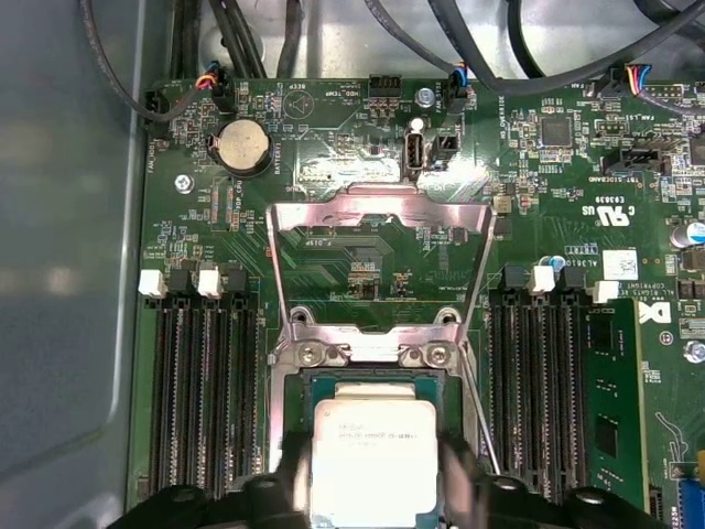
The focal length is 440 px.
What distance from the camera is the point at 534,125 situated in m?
0.172

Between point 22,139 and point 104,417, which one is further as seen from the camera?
point 104,417

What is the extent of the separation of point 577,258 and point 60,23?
18.9 centimetres

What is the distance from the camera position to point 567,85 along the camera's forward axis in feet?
0.570

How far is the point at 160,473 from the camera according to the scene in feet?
0.517

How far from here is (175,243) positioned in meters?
0.169

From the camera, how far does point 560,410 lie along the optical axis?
157mm

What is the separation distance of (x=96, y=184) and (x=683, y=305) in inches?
8.50

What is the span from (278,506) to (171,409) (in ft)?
0.267

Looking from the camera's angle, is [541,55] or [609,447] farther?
[541,55]

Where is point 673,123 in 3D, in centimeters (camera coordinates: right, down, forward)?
(12.8, -5.8, 17.1)

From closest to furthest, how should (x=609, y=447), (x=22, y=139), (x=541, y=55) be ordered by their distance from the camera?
1. (x=22, y=139)
2. (x=609, y=447)
3. (x=541, y=55)

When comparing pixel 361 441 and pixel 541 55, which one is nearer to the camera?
pixel 361 441

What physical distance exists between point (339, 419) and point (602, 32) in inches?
7.78

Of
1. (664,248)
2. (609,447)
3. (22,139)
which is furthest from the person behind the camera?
(664,248)

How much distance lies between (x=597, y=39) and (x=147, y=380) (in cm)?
23.4

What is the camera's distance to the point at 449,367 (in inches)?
6.26

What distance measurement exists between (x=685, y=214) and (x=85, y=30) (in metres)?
0.223

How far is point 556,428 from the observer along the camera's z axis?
0.156 m

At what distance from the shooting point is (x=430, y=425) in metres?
0.152

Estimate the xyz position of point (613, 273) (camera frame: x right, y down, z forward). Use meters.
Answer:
(0.100, 0.002, 0.165)

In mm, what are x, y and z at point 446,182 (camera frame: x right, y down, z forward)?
(38, -34, 170)

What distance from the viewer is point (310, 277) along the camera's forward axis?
0.167 meters
